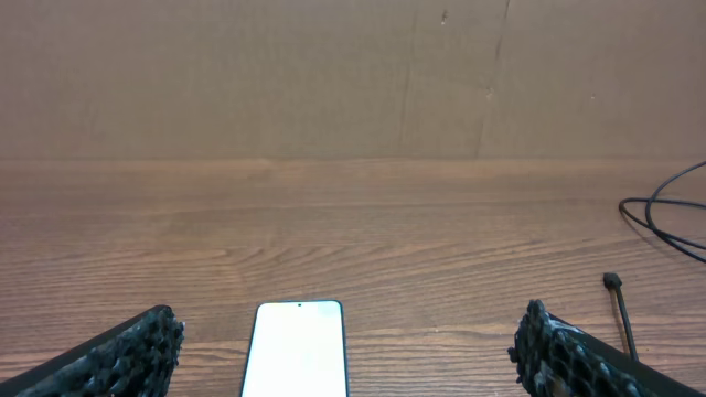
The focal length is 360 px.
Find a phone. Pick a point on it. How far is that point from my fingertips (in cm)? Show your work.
Where the fingertips would meet: at (350, 326), depth ~ 9.5 cm
Phone: at (295, 368), depth ~ 26.3 cm
Forward = object depth - fingertip depth = 26.3 - 9.5 = 16.8 cm
Right of the fingertips ~ -4.2 cm
Down from the fingertips ~ 9.1 cm
Straight-line distance = sqrt(forward**2 + right**2 + down**2) = sqrt(16.8**2 + (-4.2)**2 + 9.1**2) = 19.6 cm
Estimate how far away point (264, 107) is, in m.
0.578
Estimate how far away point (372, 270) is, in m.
0.375
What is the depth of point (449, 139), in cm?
63.9
